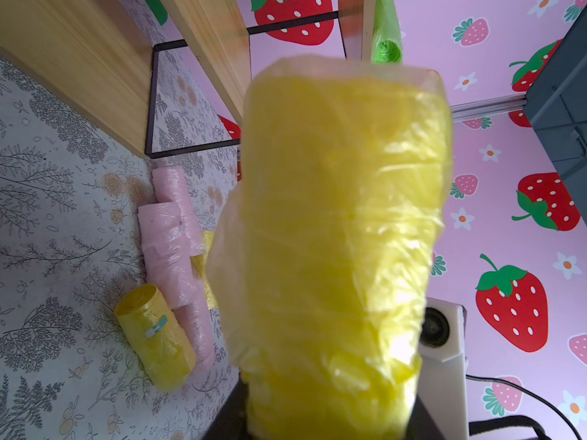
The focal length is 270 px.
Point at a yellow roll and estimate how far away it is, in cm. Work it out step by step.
Location: (155, 334)
Endpoints: (129, 292), (183, 382)
Size in pixels = √((183 - 129)² + (382 - 292)²) = 105 px
Actual size ≈ 13.0 cm
Distance = focal length × actual size / size in pixels = 270 × 13.0 / 105 = 33.4 cm
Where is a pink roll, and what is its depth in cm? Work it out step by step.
Location: (163, 241)
Endpoints: (152, 204), (181, 306)
Size in pixels = √((181 - 152)² + (306 - 204)²) = 106 px
Actual size ≈ 13.7 cm
Distance = focal length × actual size / size in pixels = 270 × 13.7 / 106 = 34.9 cm
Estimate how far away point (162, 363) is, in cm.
33.7
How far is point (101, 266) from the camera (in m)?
0.319
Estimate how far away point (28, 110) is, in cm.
26.6
